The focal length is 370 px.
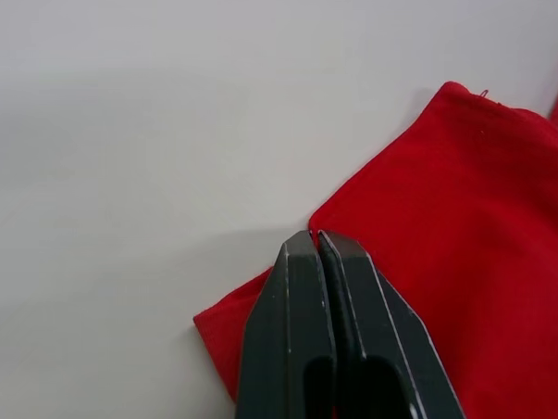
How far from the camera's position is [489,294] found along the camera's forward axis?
0.096 meters

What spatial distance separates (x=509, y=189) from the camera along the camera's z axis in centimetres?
11.9

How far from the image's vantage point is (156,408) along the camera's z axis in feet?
0.252

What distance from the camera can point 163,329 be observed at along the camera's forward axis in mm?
84

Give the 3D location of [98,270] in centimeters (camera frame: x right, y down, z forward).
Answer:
(-4.4, 1.5, 8.8)

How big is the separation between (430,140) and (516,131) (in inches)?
1.09

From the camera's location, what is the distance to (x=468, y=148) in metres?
0.121

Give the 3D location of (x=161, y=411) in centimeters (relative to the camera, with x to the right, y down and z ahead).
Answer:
(-2.5, 4.3, 7.7)

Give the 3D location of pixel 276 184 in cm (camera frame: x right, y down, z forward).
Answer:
(-0.1, -0.7, 10.3)

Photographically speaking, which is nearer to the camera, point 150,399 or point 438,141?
point 150,399

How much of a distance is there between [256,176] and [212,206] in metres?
0.015

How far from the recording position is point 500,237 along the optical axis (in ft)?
0.353

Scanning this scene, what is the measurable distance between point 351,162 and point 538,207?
65 millimetres

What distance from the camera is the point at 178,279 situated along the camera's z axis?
9.0cm

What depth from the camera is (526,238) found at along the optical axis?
0.354 feet

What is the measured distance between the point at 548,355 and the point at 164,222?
0.102m

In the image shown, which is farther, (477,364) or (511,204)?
(511,204)

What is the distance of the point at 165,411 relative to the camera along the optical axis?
0.077 meters

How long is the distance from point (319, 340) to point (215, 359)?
38 millimetres
